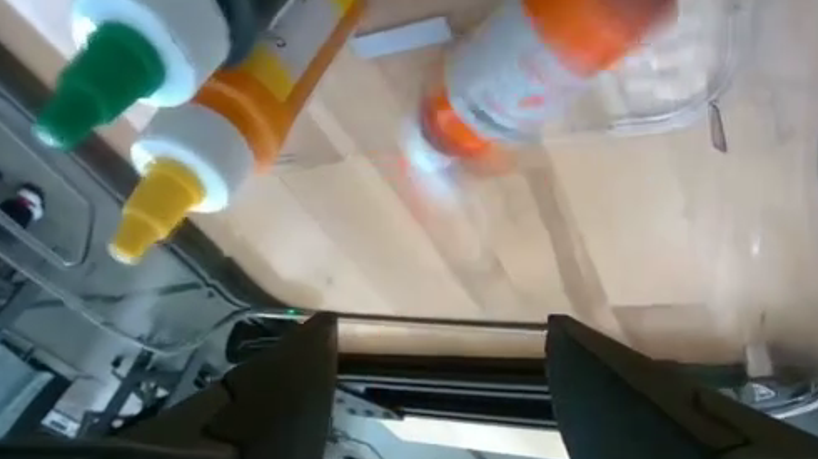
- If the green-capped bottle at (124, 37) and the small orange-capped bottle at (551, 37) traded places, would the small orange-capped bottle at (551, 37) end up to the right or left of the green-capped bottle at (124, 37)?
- Left
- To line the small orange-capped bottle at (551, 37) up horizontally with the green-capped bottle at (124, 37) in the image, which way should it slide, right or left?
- Left
